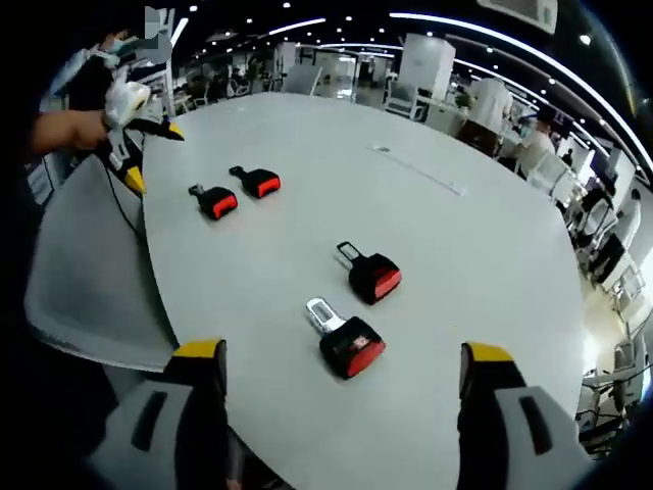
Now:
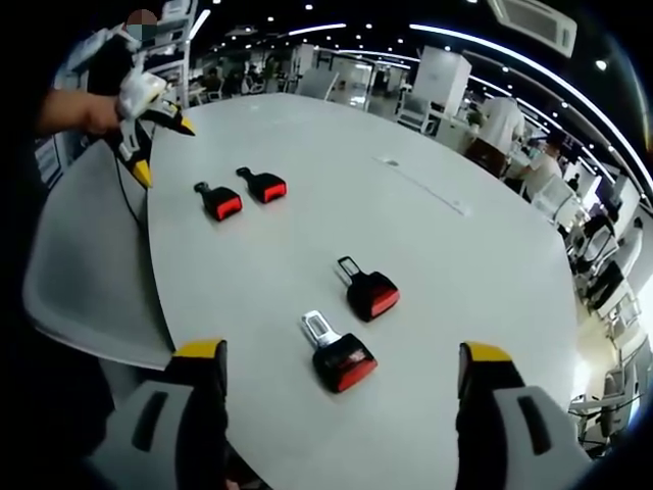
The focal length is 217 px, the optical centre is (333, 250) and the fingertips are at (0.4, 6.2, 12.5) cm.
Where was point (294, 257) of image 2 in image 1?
[293, 247]
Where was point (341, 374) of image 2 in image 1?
[350, 359]
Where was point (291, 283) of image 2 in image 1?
[292, 272]
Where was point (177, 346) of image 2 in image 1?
[180, 343]
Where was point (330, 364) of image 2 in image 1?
[337, 350]
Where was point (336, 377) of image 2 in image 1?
[344, 362]
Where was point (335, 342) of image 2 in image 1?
[340, 327]
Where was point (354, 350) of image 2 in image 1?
[359, 335]
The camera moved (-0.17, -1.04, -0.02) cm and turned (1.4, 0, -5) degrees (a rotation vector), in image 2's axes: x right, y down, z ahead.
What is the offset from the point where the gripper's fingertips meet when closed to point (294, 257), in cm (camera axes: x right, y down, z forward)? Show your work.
Match in image 1: (293, 247)
Lens distortion: small
Without the rotation = (293, 247) rotated by (-1.4, 0, 5) degrees = (293, 249)
Disparity in y = 249 - 257 = -8 px, too small to triangulate
Depth ~ 28.2 cm
Right of the camera = (x - centre x) * depth / focal length = (294 - 333) * 28.2 / 217 = -5.1 cm
Down from the camera = (y - centre y) * depth / focal length = (257 - 250) * 28.2 / 217 = 0.9 cm
From the fingertips = (right, down, depth) - fingertips = (-5.1, 0.9, 28.2) - (0.4, 6.2, 12.5) = (-5.5, -5.3, 15.7) cm
Between the fingers? no
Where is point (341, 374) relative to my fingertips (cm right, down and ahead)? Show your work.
Match in image 1: (350, 359)
Lens distortion: too large to triangulate
Depth ~ 16.7 cm
Right of the camera ~ 0.7 cm
Down from the camera ~ 10.8 cm
From the fingertips = (right, down, depth) - fingertips = (0.7, 10.8, 16.7) - (0.4, 6.2, 12.5) = (0.3, 4.6, 4.2) cm
Between the fingers? no
